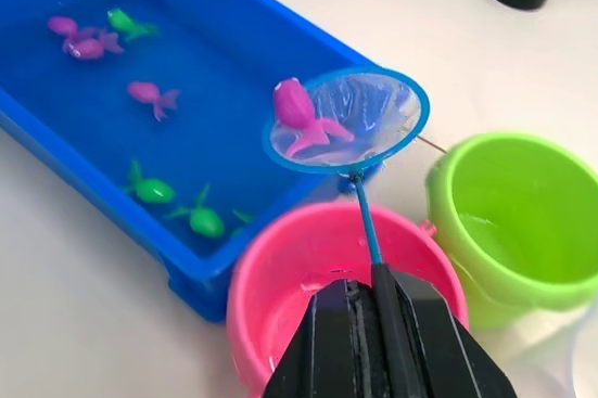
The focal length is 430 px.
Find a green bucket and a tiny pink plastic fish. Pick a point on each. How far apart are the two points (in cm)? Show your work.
Green bucket: at (529, 222), depth ≈ 30.4 cm
Tiny pink plastic fish: at (295, 111), depth ≈ 20.1 cm
Gap in the image plane ≈ 16.2 cm
Depth gap = 30.4 − 20.1 = 10.3 cm
Total distance = √(gap in the image plane² + depth gap²) = √(16.2² + 10.3²) = 19.2 cm
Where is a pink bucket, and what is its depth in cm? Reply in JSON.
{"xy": [315, 246], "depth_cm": 23.8}
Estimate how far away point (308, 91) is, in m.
0.206
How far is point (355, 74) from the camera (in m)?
0.203
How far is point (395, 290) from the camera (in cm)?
7.8
